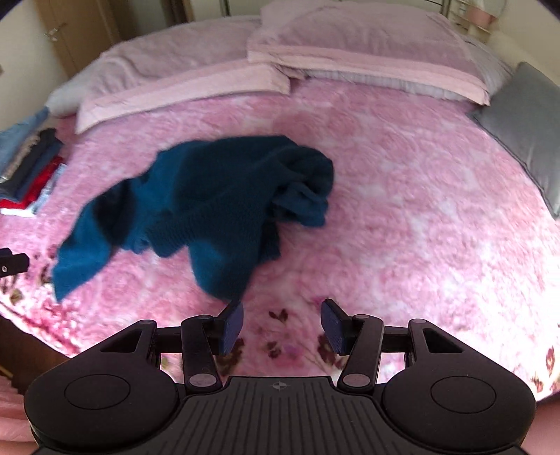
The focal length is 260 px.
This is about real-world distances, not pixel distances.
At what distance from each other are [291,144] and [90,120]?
70.6 centimetres

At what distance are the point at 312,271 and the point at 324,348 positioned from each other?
0.123 meters

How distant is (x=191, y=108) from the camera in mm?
665

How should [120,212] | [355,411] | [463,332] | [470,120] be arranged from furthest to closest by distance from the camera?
[470,120], [120,212], [463,332], [355,411]

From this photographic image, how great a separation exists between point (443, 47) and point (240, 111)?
668 mm

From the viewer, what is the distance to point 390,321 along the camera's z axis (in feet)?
1.205

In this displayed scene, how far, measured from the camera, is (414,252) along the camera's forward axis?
418mm

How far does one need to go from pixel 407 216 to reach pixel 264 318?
1.045ft

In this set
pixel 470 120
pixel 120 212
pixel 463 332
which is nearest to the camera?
pixel 463 332

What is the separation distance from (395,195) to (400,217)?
0.054 m

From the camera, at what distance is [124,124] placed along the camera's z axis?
671mm

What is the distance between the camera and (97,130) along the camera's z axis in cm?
68.4

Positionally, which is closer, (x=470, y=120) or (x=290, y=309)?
(x=290, y=309)

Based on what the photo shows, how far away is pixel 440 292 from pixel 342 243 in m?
0.197

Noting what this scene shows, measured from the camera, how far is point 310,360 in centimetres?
34.5

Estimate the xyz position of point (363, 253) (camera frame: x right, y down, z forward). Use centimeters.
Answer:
(14.3, 1.8, 42.4)

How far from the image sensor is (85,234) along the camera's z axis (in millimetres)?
394

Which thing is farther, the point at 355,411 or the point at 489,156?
the point at 489,156

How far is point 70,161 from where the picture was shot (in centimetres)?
62.4

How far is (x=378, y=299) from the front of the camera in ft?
1.266

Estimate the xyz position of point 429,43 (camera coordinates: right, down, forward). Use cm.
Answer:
(46.0, -60.7, 51.8)

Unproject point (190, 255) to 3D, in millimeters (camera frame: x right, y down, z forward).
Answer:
(-138, 20, 397)

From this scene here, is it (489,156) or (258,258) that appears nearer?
(258,258)
